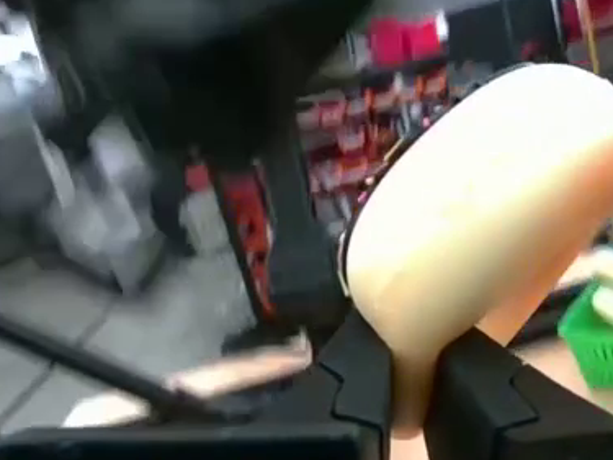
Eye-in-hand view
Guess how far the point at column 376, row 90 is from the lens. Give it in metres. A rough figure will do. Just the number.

2.02

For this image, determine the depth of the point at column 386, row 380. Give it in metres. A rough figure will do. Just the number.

0.07

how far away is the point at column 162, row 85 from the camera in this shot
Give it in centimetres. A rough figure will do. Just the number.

15

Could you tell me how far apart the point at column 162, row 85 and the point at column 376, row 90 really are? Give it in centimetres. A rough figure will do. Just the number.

196

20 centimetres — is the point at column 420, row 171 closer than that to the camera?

yes

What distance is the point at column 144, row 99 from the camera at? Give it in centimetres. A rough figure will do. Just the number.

15

